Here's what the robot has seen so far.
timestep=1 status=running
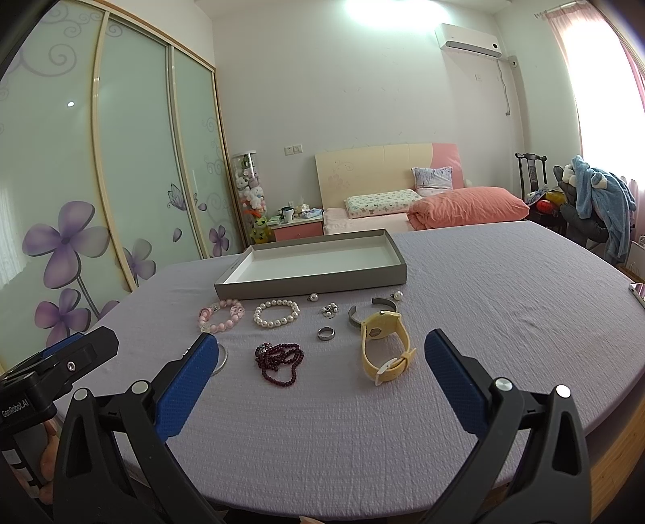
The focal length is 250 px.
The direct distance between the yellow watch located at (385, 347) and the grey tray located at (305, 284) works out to 17.0 centimeters.
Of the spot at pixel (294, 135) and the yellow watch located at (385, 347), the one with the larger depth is the spot at pixel (294, 135).
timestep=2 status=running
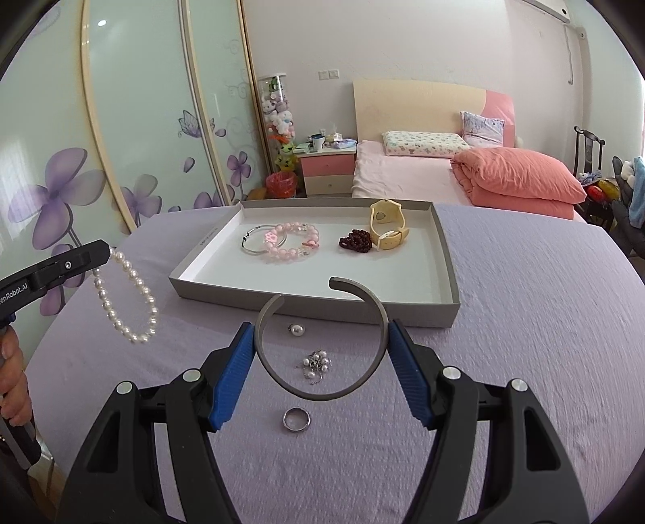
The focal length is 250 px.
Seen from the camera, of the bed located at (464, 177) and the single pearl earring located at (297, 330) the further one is the bed.
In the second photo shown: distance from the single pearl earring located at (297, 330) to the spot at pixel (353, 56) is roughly 222.9 centimeters
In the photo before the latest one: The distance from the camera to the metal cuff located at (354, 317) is 32.5 centimeters.
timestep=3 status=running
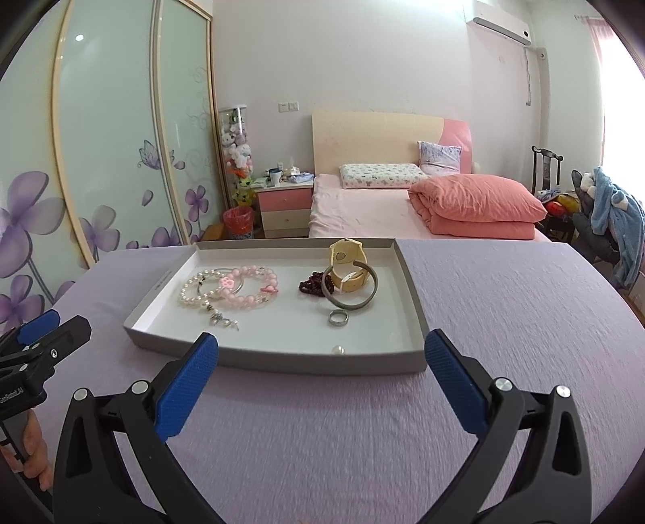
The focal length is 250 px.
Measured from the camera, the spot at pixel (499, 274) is 31.3 centimeters away.
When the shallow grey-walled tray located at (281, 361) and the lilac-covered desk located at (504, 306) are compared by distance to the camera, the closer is the shallow grey-walled tray.
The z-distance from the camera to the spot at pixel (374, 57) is 157.7 centimeters.
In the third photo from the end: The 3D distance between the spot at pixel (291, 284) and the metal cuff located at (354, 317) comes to 11.9 centimeters.
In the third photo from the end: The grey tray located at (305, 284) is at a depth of 38.7 centimeters.
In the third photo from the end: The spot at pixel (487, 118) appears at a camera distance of 199.3 centimeters.
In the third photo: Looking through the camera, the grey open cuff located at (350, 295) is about 29.9 centimeters away.
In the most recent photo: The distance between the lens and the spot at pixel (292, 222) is 202.3 centimeters.
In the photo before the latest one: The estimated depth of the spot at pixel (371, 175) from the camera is 133.8 centimeters.
